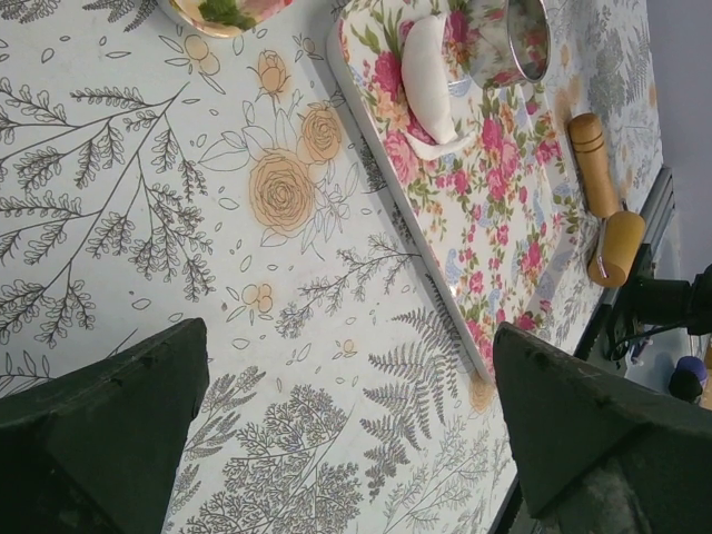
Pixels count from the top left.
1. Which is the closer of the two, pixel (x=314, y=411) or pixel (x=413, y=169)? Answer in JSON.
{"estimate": "pixel (x=314, y=411)"}
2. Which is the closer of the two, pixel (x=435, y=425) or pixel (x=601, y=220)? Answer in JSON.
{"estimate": "pixel (x=435, y=425)"}
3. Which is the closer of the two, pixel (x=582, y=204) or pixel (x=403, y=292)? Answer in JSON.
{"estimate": "pixel (x=403, y=292)"}
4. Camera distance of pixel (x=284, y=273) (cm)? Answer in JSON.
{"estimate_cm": 23.3}
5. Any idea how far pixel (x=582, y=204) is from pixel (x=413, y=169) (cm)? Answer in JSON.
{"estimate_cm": 31.1}
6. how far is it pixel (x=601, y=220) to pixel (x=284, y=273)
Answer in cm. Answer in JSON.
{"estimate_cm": 47.1}
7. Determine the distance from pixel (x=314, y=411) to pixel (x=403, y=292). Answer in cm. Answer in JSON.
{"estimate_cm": 9.4}
